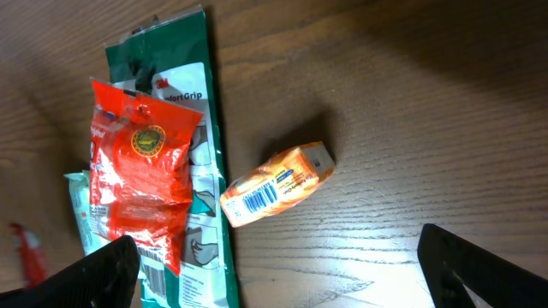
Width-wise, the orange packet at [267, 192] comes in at 3.2 centimeters.
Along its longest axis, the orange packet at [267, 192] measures 8.3 centimeters.
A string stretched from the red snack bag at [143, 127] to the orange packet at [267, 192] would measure 12.0 centimeters.
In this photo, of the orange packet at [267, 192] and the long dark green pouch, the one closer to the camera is the orange packet.
